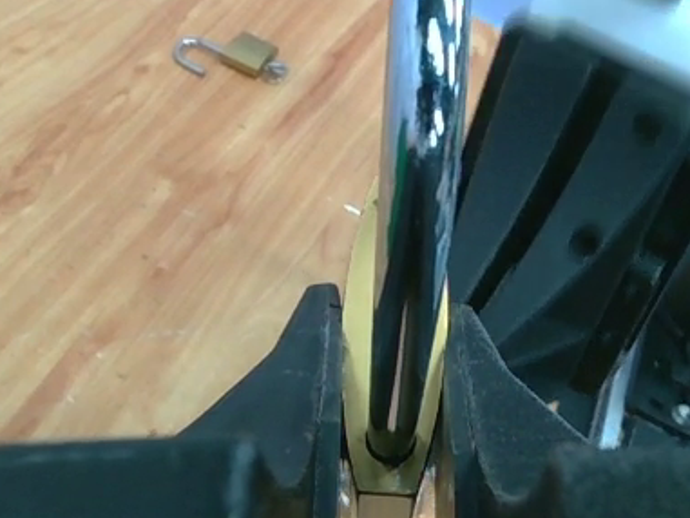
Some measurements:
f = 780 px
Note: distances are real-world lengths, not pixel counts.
- point-to-point distance the point at x=143, y=113–the point at x=91, y=430: 0.237 metres
- deeper of the point at x=91, y=430 and the point at x=277, y=118: the point at x=277, y=118
- closest between the point at x=58, y=410 and the point at x=258, y=223: the point at x=58, y=410
- deeper of the point at x=122, y=192 and the point at x=522, y=51: the point at x=122, y=192
- range the point at x=122, y=192 to the point at x=522, y=51: 0.367 metres
- est. distance the point at x=277, y=118 to the point at x=58, y=410: 0.267 metres
- depth at the point at x=143, y=113: 0.562 metres
